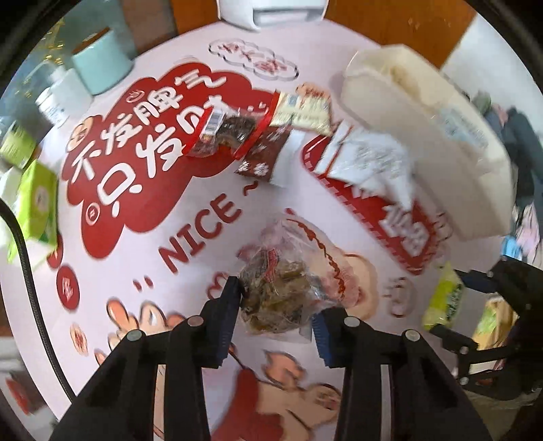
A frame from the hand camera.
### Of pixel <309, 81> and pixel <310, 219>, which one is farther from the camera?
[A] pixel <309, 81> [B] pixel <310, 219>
A

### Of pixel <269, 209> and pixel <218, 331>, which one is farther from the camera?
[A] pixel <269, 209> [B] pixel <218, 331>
A

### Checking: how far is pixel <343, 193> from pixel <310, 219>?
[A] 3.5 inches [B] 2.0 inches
B

